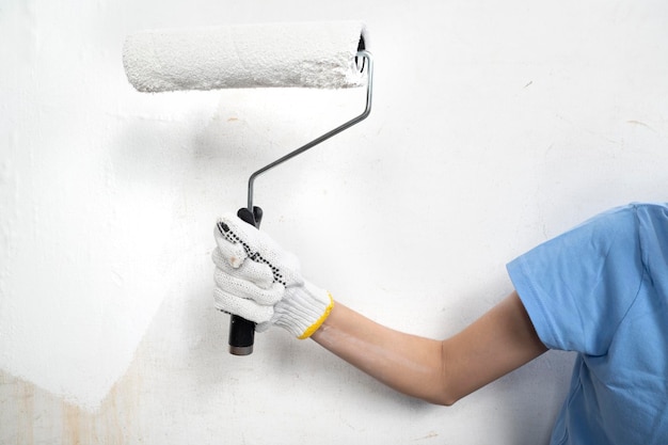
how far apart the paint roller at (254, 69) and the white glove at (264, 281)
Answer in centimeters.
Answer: 20.8 centimeters
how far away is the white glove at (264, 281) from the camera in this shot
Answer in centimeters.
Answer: 82.0 centimeters
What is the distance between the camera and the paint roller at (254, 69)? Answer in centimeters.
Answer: 79.5 centimeters
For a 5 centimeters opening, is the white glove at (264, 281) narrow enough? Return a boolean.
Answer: false
